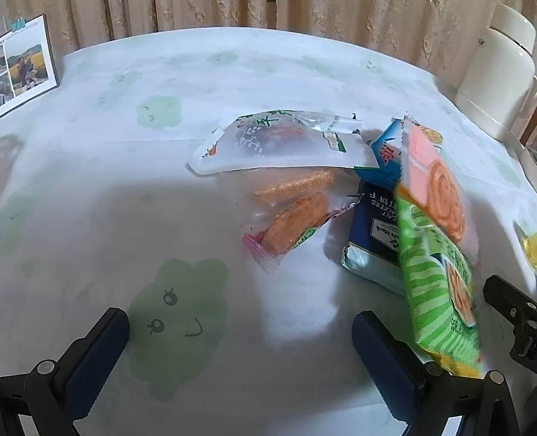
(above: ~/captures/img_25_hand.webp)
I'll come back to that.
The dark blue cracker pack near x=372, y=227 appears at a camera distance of 12.9 centimeters.
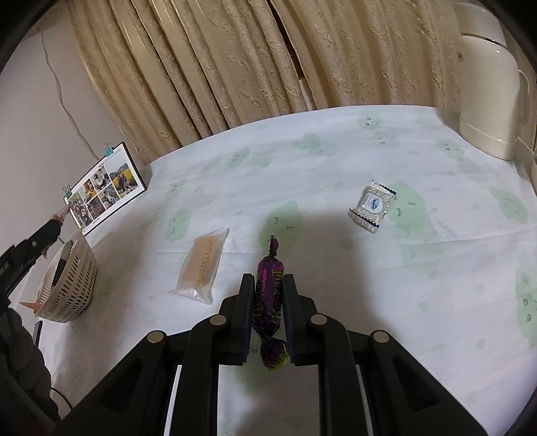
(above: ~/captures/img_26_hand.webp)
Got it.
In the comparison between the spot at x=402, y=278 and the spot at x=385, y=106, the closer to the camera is the spot at x=402, y=278.
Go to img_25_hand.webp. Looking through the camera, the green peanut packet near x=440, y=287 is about 8.7 centimeters away.
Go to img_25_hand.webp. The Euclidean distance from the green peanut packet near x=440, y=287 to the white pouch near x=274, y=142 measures 11.5 centimeters.
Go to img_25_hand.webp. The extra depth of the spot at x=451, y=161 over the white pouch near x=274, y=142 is 7.0 centimeters.
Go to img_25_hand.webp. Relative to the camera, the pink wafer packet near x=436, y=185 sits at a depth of 11.0 centimeters.
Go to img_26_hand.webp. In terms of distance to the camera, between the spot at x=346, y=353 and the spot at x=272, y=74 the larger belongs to the spot at x=272, y=74.
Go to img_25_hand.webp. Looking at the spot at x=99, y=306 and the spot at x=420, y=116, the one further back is the spot at x=420, y=116.
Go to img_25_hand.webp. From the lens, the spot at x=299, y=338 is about 10.5 centimeters away.
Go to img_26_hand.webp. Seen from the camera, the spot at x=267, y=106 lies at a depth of 74.2 centimeters.
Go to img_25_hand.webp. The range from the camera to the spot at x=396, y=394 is 6.3 centimeters.
